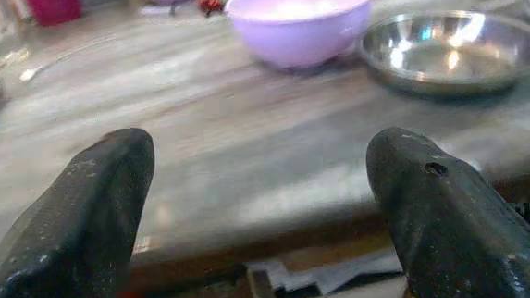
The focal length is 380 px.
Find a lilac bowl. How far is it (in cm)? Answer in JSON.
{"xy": [296, 21], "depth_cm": 30.0}
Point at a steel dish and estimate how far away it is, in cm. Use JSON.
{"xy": [447, 54], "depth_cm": 32.0}
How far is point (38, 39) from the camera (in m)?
0.591
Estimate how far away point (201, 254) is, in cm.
21.5
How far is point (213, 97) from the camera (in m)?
0.336
